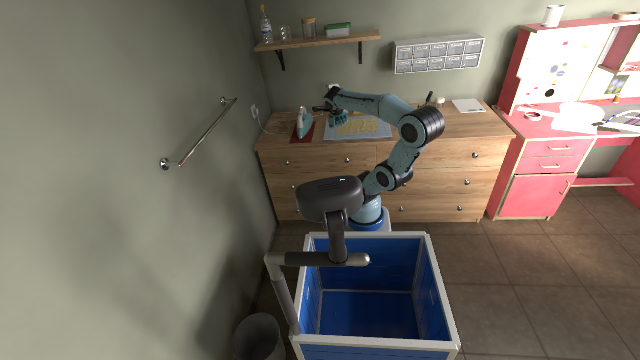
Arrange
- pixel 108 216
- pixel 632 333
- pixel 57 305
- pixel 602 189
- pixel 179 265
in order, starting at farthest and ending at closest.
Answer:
pixel 602 189
pixel 632 333
pixel 179 265
pixel 108 216
pixel 57 305

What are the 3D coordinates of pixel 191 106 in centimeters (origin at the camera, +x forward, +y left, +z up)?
(115.3, 54.8, 31.3)

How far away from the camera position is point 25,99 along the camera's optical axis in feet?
1.88

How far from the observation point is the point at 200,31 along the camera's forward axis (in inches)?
48.76

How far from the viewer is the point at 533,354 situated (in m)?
1.38

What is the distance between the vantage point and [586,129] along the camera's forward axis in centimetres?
161.0

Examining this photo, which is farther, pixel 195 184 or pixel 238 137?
pixel 238 137

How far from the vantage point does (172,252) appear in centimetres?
100.9

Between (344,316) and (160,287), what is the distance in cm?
91.7

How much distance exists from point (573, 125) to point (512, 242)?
83.9 centimetres

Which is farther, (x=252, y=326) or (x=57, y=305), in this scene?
(x=252, y=326)

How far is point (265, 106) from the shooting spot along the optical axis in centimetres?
210.1

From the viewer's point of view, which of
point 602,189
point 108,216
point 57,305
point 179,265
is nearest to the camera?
point 57,305

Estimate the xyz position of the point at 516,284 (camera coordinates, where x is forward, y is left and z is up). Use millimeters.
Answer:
(1674, -1216, -647)

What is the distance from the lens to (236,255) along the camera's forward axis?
1531 millimetres

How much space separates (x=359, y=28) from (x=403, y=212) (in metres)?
1.33

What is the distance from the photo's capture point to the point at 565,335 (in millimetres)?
1433

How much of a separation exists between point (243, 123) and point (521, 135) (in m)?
1.70

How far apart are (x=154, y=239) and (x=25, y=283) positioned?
1.188 ft

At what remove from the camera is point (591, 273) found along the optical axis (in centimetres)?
167.7

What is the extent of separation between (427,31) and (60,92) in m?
1.89

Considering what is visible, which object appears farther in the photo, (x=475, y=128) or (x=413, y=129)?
(x=475, y=128)

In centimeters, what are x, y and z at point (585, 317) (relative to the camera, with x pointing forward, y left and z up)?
(149.0, -146.2, -75.7)
